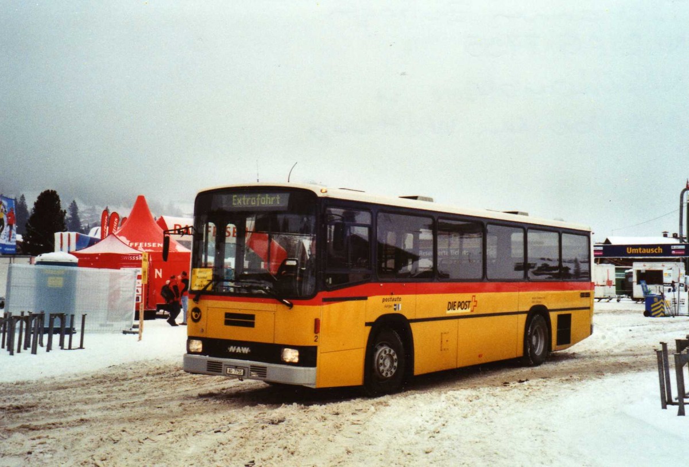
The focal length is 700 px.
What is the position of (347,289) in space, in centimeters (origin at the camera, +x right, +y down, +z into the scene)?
(4, 76, 957)

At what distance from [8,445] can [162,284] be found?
21710mm

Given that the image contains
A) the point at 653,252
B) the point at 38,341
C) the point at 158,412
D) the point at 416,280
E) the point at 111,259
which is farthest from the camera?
the point at 653,252

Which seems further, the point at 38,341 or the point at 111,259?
the point at 111,259

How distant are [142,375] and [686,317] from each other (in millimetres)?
29659

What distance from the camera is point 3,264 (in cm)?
4194

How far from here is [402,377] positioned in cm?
1060

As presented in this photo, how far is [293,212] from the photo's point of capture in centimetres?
934

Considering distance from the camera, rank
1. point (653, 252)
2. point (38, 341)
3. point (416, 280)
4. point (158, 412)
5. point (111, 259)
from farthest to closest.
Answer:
point (653, 252) > point (111, 259) > point (38, 341) > point (416, 280) > point (158, 412)

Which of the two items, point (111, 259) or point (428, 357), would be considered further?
point (111, 259)

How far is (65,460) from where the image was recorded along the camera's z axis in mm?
6520

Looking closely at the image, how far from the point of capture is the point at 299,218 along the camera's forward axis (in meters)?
9.30

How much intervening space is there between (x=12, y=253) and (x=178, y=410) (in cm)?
5519

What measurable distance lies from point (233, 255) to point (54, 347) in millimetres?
8457

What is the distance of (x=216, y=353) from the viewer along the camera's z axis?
31.8 ft

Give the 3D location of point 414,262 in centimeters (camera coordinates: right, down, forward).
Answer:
(108, 45, 1091)

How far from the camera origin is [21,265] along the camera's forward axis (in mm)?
18141

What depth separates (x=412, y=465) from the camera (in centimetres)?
631

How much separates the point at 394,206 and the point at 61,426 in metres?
5.41

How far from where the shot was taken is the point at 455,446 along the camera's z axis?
6.95 meters

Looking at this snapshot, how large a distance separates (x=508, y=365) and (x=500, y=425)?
7.05 m

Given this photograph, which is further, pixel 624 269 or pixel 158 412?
pixel 624 269

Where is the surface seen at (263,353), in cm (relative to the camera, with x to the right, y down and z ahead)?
(-107, 158, 930)
